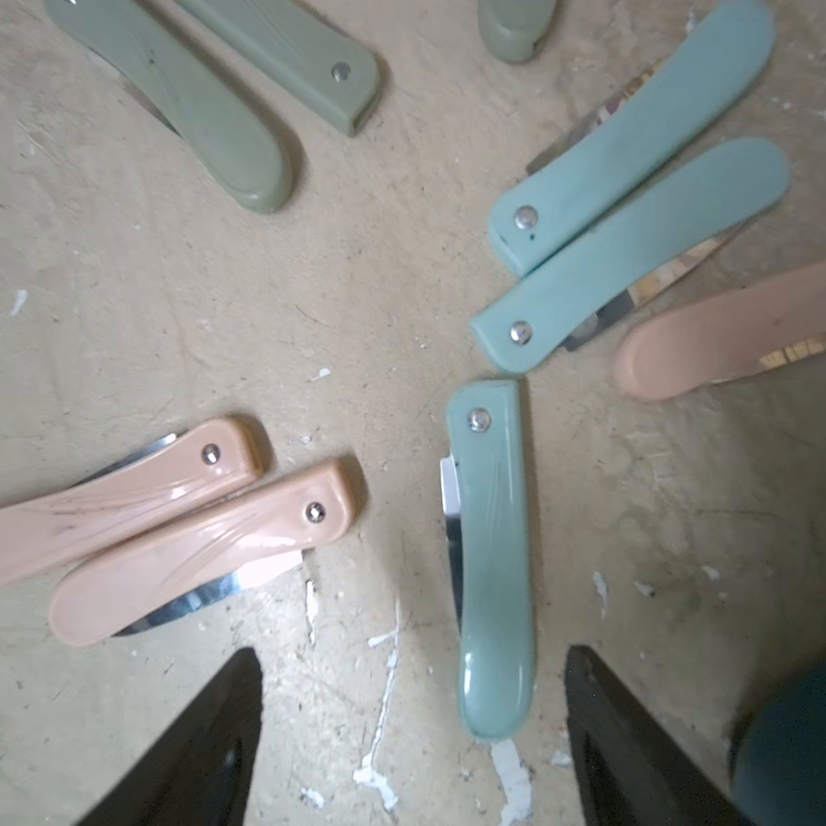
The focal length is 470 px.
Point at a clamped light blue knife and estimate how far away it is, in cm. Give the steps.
Position in the image: (484, 489)
Edge pixels: (449, 564), (528, 558)
Size in pixels = sqrt((528 - 449)^2 + (564 - 558)^2) = 79 px
Actual size ≈ 2.3 cm
Distance from the camera = focal length * actual size / size in pixels = 470 * 2.3 / 79 = 13.7 cm
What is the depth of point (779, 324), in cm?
13.0
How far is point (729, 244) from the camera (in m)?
0.141
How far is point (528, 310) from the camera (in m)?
0.135
